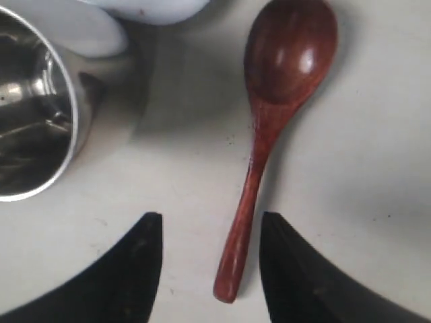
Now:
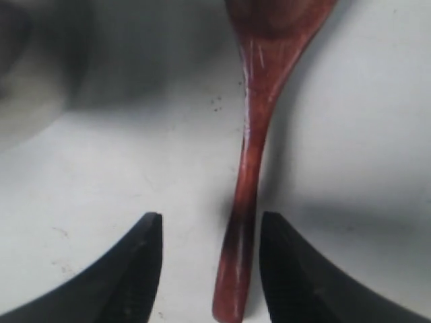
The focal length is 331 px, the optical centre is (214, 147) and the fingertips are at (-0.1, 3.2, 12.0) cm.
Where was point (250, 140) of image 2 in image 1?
[253, 169]
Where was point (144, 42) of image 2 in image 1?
[185, 95]
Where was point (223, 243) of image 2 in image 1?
[227, 240]
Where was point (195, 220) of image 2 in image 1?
[207, 222]
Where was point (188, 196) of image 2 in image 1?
[203, 204]
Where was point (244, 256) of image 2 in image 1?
[241, 250]
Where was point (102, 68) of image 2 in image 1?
[154, 112]
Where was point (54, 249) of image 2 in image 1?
[94, 235]
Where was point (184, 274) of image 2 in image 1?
[194, 262]
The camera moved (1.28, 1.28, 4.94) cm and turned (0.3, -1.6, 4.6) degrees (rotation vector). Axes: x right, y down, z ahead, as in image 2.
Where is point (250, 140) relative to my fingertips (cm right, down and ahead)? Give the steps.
Same point in image 1: (253, 169)
Lens distortion: small
With the camera's turn undone = (253, 169) rotated by (-0.3, 1.6, -4.6) degrees = (264, 167)
Parallax in y = 167 − 140 = 27 px
Pixels from centre = 167 − 147 = 20 px
Depth = (focal length × move down − pixels from centre × move ahead) ÷ parallax = (331 × 1.28 − 20 × 4.94) ÷ 27 = (423.68 − 98.8) ÷ 27 = 324.88 ÷ 27 = 12.0 cm
Right of the camera = (x − centre x) × depth ÷ focal length = (250 − 214) × 12.0 ÷ 331 = 1.3 cm
Down from the camera = (y − centre y) × depth ÷ focal length = (140 − 147) × 12.0 ÷ 331 = -0.3 cm
From the fingertips = (right, down, depth) − fingertips = (1.3, -0.3, 12.0) − (-0.1, 3.2, 12.0) = (1.4, -3.5, 0.0) cm
If I closed now, would that point be between the fingertips? no
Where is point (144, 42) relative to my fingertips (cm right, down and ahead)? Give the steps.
Same point in image 1: (185, 95)
Lens distortion: small
With the camera's turn undone = (185, 95) rotated by (-0.3, 1.6, -4.6) degrees = (190, 99)
Parallax in y = 99 − 42 = 57 px
Pixels from centre = 99 − 147 = -48 px
Depth = (focal length × move down − pixels from centre × move ahead) ÷ parallax = (331 × 1.28 − (-48) × 4.94) ÷ 57 = (423.68 − (-237.12)) ÷ 57 = 660.8 ÷ 57 = 11.6 cm
Right of the camera = (x − centre x) × depth ÷ focal length = (144 − 214) × 11.6 ÷ 331 = -2.5 cm
Down from the camera = (y − centre y) × depth ÷ focal length = (42 − 147) × 11.6 ÷ 331 = -3.7 cm
From the fingertips = (right, down, depth) − fingertips = (-2.5, -3.7, 11.6) − (-0.1, 3.2, 12.0) = (-2.4, -6.9, -0.4) cm
If I closed now, would that point be between the fingertips? no
